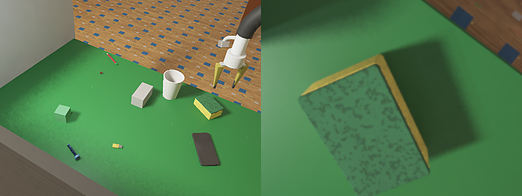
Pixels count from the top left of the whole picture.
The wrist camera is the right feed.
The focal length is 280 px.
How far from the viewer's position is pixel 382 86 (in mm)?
212

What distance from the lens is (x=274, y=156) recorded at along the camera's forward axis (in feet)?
0.938

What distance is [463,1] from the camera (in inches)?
31.79

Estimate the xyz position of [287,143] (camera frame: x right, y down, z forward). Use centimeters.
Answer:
(-10.0, 4.4, 28.0)

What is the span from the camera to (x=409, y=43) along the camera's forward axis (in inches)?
9.44

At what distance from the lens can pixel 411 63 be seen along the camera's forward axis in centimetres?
24.6

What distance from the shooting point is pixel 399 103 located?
8.97 inches

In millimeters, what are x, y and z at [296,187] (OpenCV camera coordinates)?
(-98, 93, 298)

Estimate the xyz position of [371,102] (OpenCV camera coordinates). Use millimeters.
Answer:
(-15, 4, 217)

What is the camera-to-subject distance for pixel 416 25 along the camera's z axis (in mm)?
235

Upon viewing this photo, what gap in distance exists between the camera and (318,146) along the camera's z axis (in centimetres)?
27.9

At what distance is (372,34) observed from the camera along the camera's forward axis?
0.239m
